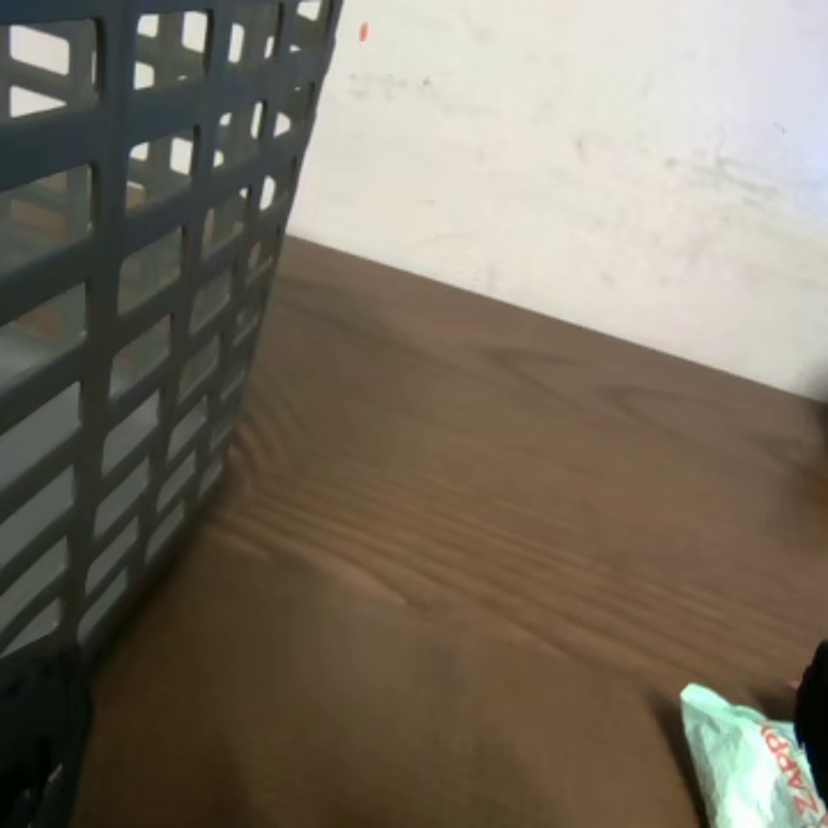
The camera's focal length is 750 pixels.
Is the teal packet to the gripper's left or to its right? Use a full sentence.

To bring the tool in line with the teal packet, nudge it right.

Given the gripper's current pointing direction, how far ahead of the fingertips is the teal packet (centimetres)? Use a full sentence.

To be level with the teal packet, the gripper must still advance 10.9cm.

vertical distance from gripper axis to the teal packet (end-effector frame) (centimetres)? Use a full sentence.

In the wrist view, the vertical jog that puts the tool tip in line with the teal packet is 15.6cm down.

